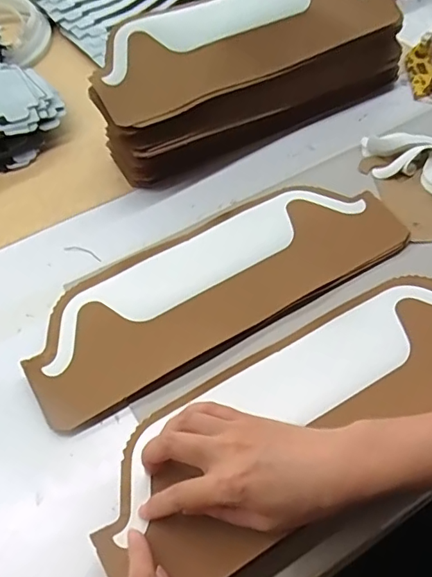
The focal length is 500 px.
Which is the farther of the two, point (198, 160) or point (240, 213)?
point (198, 160)

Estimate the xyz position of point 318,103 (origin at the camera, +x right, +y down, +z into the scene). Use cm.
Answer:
(13.3, -24.1, 65.9)

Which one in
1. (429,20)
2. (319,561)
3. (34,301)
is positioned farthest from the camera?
(429,20)

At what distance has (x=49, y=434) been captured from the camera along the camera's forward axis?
1.459 feet

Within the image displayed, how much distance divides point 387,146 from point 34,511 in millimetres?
556

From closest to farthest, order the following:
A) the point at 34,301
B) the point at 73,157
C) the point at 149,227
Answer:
the point at 34,301, the point at 149,227, the point at 73,157

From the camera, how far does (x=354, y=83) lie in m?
0.67

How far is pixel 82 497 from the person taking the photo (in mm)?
412

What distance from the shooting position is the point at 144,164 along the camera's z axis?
589 mm

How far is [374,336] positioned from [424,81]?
45.5 centimetres

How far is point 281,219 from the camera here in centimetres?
55.6

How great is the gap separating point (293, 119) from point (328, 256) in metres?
0.21

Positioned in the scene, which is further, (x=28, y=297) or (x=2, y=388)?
(x=28, y=297)

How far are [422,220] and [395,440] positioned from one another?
0.31 meters

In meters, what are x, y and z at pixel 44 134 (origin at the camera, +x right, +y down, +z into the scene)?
(-0.225, -0.202, 0.661)

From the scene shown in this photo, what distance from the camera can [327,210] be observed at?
564 mm

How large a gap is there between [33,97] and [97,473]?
493 mm

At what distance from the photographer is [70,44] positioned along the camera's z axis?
2.642 ft

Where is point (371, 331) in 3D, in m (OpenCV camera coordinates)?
(0.141, 0.039, 0.454)

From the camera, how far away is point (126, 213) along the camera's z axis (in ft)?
1.95

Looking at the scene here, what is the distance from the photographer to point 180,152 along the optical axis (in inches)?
24.11

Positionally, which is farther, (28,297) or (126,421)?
(28,297)

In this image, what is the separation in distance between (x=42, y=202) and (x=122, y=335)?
229 millimetres
